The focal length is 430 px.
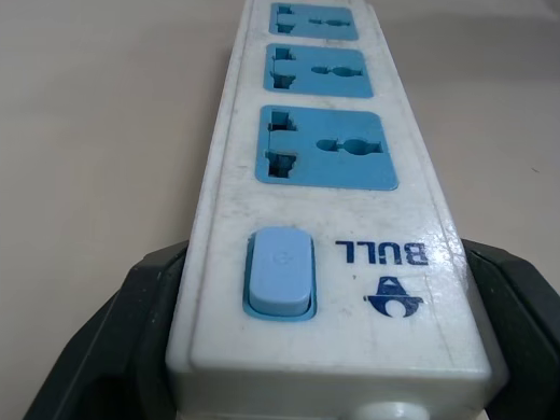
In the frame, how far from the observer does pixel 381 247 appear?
0.084 meters

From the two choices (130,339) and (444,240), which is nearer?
(130,339)

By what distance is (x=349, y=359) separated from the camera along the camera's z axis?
6.7 centimetres

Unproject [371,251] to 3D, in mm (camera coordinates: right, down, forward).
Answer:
(18, 8, 83)

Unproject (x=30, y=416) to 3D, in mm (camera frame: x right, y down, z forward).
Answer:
(-34, 28, 56)

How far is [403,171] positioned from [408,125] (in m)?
0.023

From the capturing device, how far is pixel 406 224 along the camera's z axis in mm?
90

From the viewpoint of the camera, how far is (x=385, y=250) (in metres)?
0.084

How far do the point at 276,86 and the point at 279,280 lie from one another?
0.086m

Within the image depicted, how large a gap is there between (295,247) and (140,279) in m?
0.028

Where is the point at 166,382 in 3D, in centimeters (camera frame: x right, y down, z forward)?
(-1.9, 2.9, 7.0)

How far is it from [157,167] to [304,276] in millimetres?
93

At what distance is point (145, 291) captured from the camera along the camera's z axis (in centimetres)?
7.1

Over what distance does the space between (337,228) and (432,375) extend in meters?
0.033

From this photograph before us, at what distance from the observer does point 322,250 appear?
0.083 metres

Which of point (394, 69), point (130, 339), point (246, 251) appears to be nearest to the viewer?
point (130, 339)

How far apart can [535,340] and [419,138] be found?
2.62 inches

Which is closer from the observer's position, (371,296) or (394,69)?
(371,296)

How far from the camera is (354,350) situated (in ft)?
0.224

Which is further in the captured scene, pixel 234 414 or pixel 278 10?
pixel 278 10

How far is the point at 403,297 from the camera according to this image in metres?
0.076

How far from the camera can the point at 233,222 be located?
0.087 m

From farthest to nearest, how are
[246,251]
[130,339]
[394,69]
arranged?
[394,69], [246,251], [130,339]
